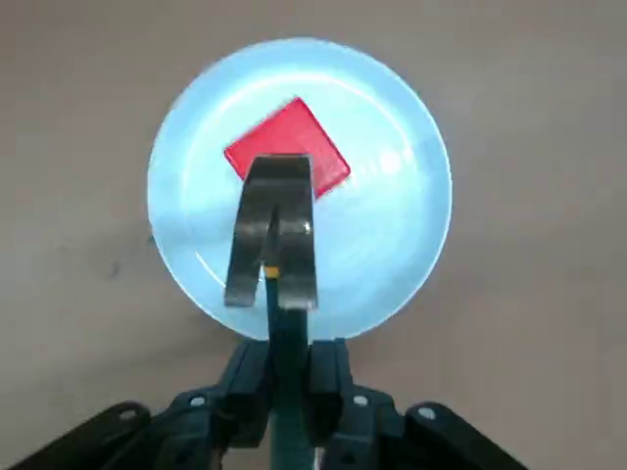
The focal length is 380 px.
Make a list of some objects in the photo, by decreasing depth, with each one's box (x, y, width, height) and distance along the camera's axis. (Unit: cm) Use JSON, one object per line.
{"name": "light blue plate", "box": [148, 38, 304, 301], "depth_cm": 25.0}
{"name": "red square block", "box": [224, 98, 127, 101], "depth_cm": 21.2}

